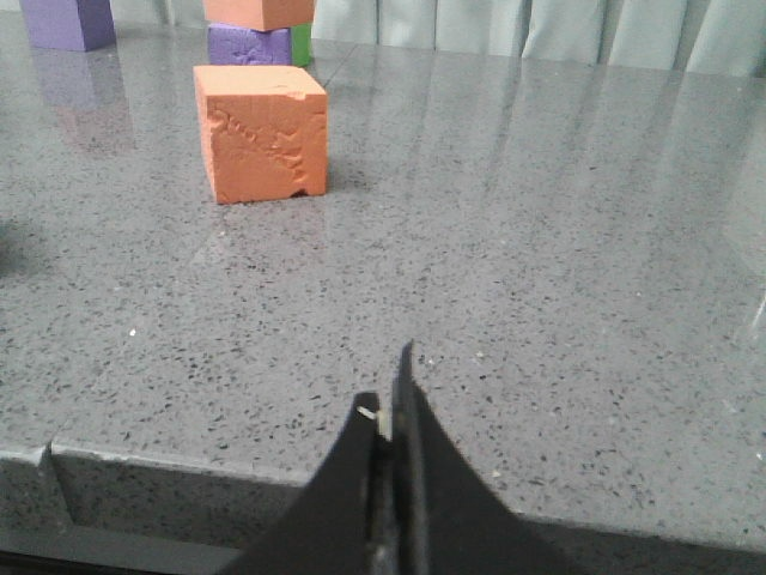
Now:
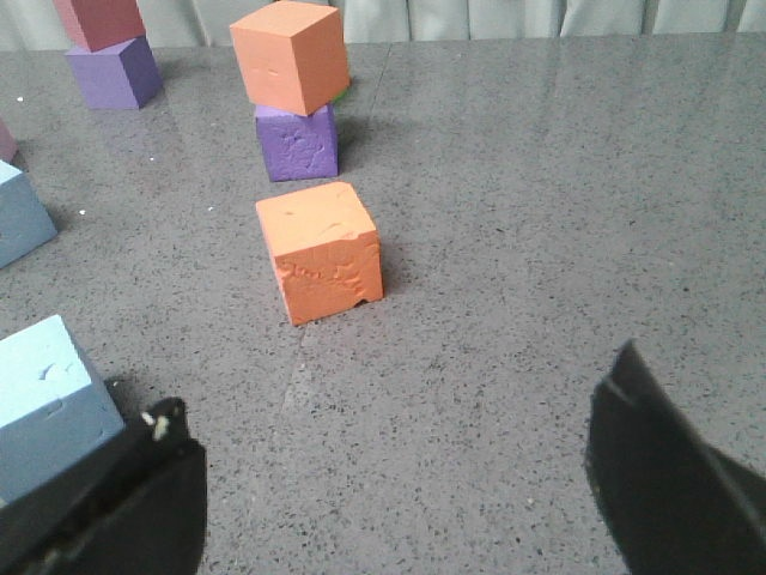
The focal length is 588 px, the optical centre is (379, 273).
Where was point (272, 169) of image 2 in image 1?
hidden
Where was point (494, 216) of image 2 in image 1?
[452, 152]
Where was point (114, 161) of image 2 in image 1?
[45, 79]
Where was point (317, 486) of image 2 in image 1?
[219, 328]
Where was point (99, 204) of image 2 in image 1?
[18, 104]
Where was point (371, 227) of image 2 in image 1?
[321, 91]
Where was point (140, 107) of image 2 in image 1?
[87, 50]
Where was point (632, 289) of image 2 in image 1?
[594, 210]
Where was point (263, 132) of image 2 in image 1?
[215, 45]
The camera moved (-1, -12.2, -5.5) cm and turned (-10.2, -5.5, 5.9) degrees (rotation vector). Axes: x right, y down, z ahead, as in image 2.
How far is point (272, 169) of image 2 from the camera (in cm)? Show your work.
Match in image 1: hidden, so can't triangulate
Depth by eye: about 49.6 cm
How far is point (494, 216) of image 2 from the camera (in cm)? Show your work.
Match in image 1: (452, 152)
Lens distortion: small
Without the rotation = (452, 152) rotated by (10.2, 5.5, -5.9) degrees = (497, 24)
Parallax in y = 24 - 216 = -192 px
Pixels from centre = 24 - 273 = -249 px
Depth = (focal length * move down - pixels from centre * move ahead) / parallax = (588 * (-12.2) - (-249) * (-5.5)) / (-192) = (-7173.6 - 1369.5) / (-192) = -8543.1 / (-192) = 44.5 cm
